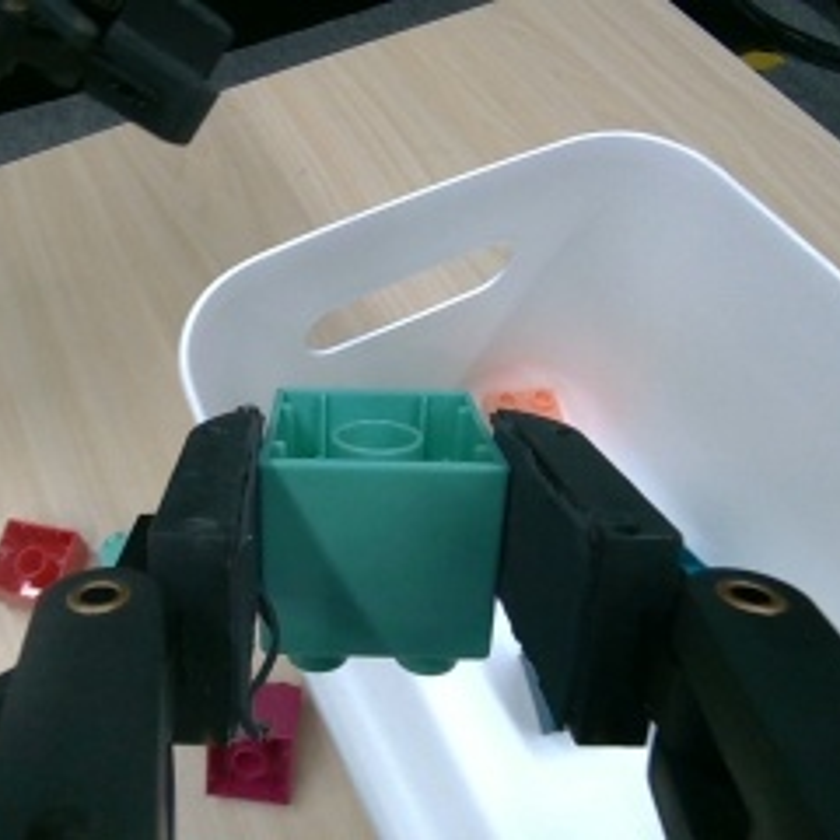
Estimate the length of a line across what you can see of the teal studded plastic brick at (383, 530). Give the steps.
Actual size ~ 3.3 cm
Edges: (383, 390), (383, 656)
Apparent size = 656 - 390 = 266 px
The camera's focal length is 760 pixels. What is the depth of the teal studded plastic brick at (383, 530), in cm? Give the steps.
Distance from the camera = focal length * actual size / apparent size = 760 * 3.3 / 266 = 9.4 cm
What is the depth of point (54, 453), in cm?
36.0
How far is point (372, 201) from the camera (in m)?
0.433
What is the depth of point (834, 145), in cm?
44.7
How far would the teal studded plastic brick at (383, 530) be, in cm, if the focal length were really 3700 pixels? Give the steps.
Distance from the camera = focal length * actual size / apparent size = 3700 * 3.3 / 266 = 45.9 cm
